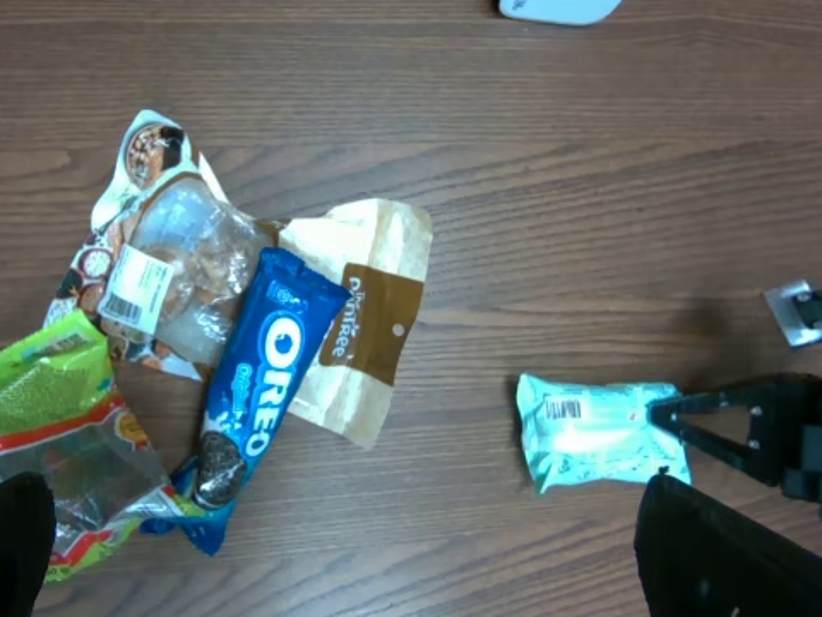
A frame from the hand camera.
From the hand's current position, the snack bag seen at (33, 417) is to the left.
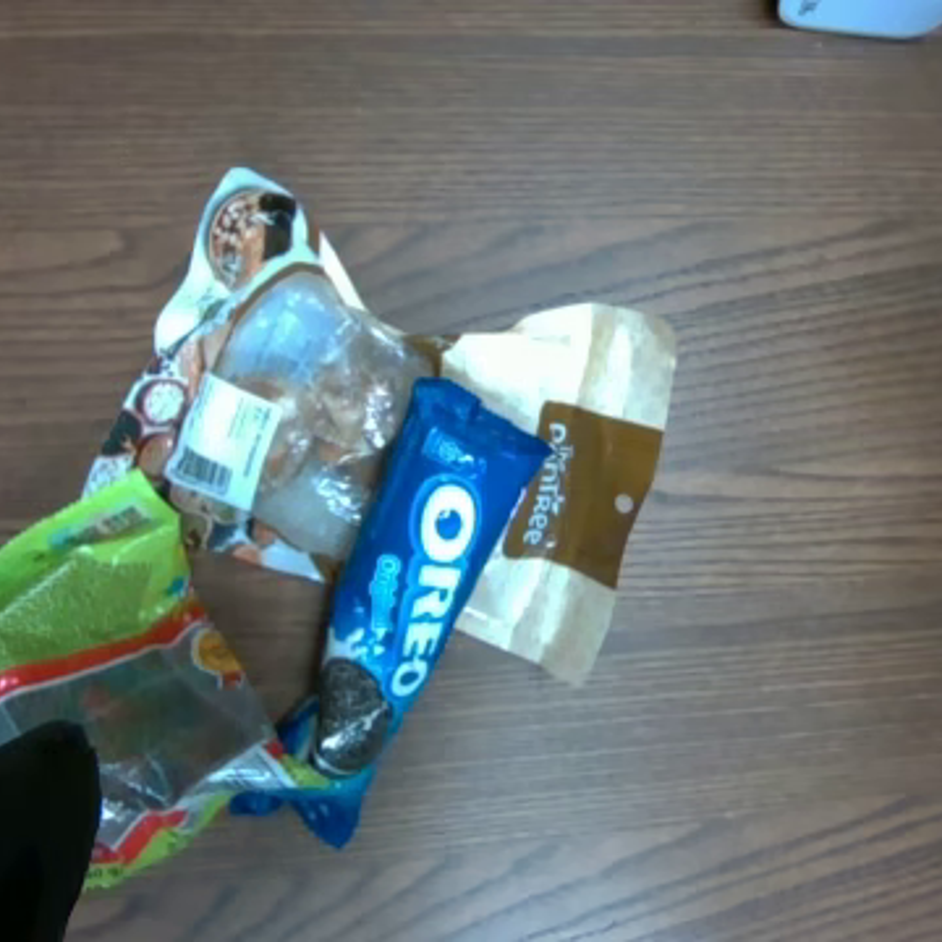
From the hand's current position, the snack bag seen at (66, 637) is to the left.
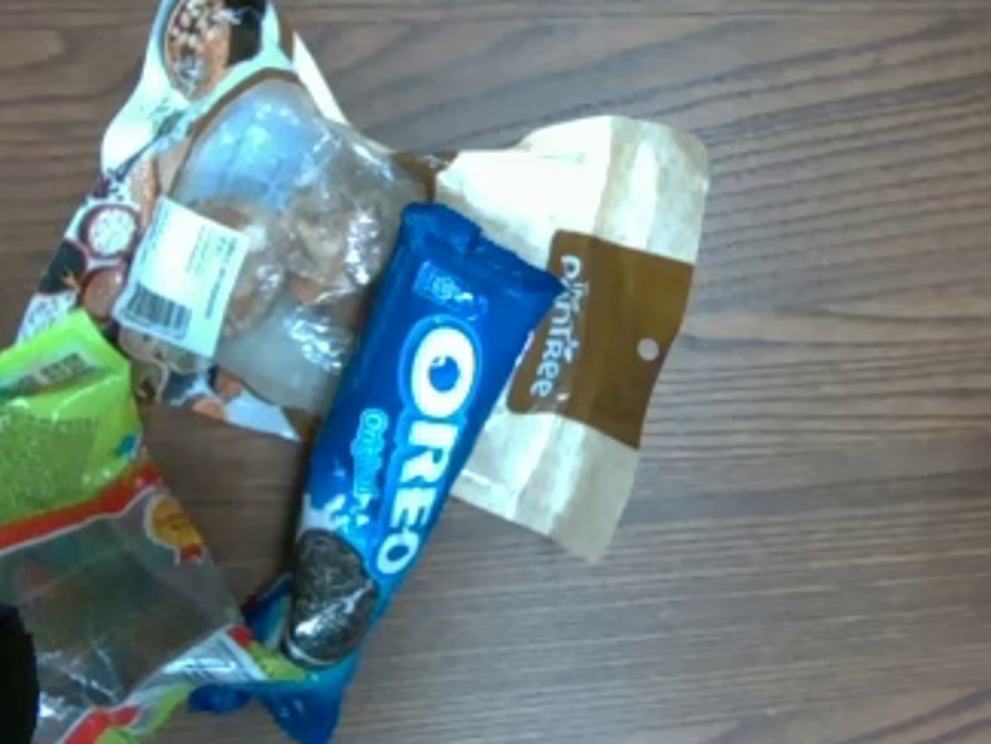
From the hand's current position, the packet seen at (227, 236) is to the left.
